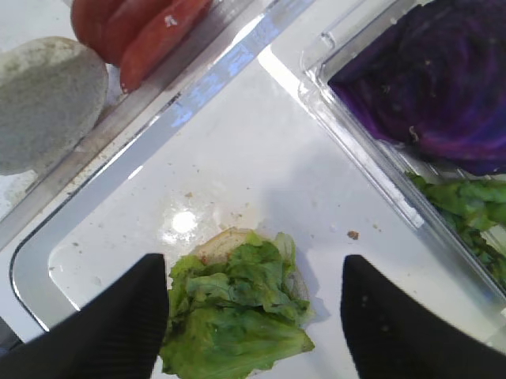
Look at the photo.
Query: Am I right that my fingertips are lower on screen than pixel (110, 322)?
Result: no
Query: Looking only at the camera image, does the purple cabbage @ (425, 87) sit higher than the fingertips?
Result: yes
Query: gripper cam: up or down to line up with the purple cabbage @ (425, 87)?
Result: up
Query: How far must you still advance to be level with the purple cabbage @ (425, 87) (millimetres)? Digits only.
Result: 115
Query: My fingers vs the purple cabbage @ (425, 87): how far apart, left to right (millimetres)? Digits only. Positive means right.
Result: +93
